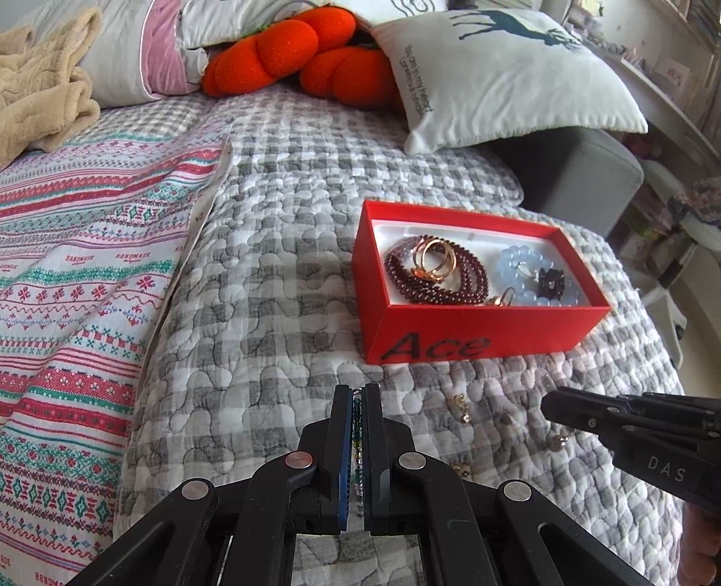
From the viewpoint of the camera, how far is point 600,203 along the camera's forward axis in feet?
1.361

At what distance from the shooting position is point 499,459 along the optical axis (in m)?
0.174

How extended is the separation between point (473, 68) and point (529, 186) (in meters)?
0.203

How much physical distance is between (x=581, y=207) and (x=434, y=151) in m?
0.251

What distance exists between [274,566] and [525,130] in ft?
1.715

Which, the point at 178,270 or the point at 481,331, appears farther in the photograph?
the point at 178,270

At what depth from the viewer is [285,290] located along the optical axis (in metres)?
0.230

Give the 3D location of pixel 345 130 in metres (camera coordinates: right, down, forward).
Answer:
(-0.025, -0.273, 0.476)

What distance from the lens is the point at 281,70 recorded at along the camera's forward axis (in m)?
0.527

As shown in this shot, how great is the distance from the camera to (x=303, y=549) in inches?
4.89

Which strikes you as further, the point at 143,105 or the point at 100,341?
the point at 143,105

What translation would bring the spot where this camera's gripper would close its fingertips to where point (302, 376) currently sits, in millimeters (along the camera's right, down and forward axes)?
(-35, 8, 60)

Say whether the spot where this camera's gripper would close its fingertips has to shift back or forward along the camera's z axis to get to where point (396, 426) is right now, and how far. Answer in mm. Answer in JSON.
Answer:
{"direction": "back", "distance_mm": 35}

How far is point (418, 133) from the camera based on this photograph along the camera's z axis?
0.426m

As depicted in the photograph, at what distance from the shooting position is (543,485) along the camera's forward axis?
163 mm

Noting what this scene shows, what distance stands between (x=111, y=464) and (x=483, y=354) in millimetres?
281

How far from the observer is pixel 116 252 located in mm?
275

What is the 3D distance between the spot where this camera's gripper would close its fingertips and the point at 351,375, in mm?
67

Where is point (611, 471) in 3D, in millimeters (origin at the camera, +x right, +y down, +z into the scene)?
(186, 126, 170)

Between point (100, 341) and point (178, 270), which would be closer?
point (100, 341)

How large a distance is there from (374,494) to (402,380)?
13.4 centimetres

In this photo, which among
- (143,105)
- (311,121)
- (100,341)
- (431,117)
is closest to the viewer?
(100,341)

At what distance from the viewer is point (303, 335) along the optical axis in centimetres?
20.9

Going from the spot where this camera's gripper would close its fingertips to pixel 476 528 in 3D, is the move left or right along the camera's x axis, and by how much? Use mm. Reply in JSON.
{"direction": "right", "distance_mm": 23}

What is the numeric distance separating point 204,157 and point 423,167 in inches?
11.60

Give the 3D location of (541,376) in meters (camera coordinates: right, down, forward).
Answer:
(0.135, 0.055, 0.220)

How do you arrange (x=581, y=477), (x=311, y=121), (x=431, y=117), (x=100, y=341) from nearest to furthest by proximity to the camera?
1. (x=581, y=477)
2. (x=100, y=341)
3. (x=431, y=117)
4. (x=311, y=121)
